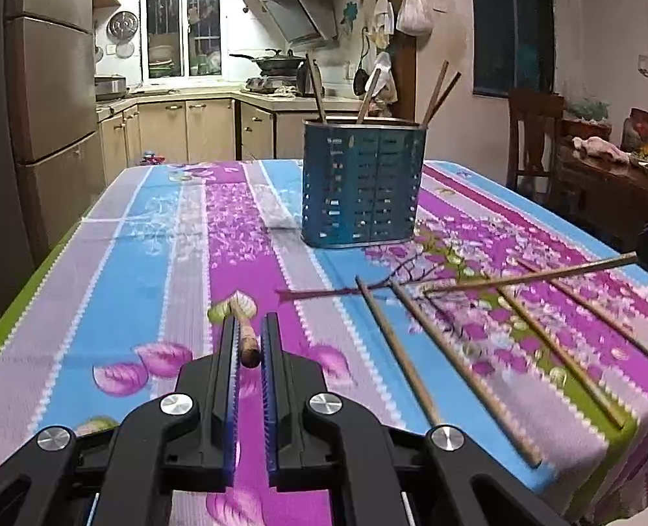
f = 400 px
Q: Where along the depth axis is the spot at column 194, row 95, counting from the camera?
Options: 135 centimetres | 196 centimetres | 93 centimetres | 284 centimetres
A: 284 centimetres
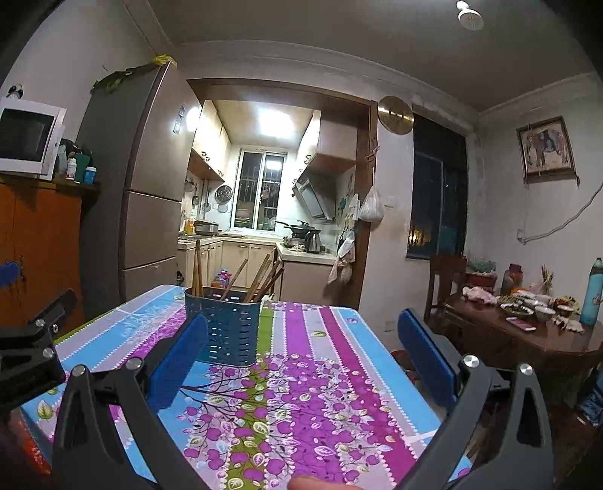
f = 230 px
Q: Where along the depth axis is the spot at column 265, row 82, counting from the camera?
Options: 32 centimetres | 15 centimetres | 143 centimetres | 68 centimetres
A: 143 centimetres
